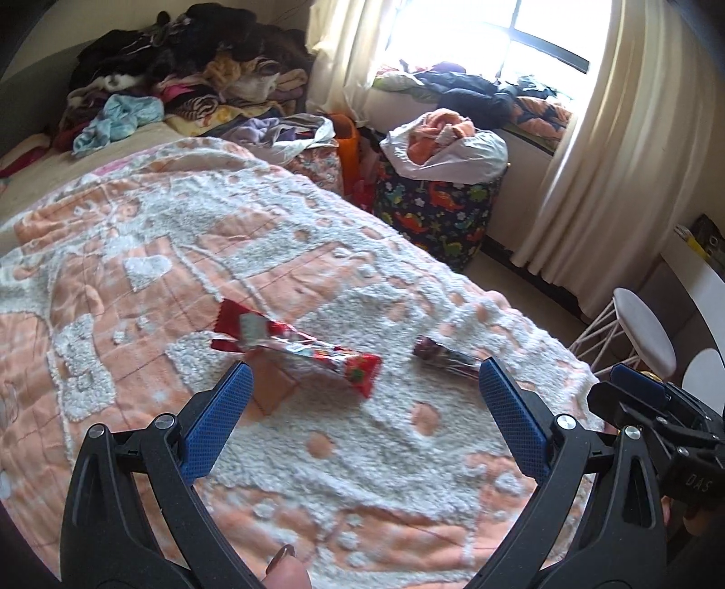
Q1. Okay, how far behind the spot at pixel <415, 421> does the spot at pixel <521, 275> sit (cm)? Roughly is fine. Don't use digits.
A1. one hundred nine centimetres

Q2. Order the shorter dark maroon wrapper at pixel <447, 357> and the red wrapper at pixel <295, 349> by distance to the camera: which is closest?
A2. the red wrapper

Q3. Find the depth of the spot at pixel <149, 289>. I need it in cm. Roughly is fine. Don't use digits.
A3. eighteen centimetres

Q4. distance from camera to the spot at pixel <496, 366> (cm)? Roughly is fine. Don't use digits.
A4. ten centimetres

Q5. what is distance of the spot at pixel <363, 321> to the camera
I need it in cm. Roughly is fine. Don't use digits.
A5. twenty-one centimetres

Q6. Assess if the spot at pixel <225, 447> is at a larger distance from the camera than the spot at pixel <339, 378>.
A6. no

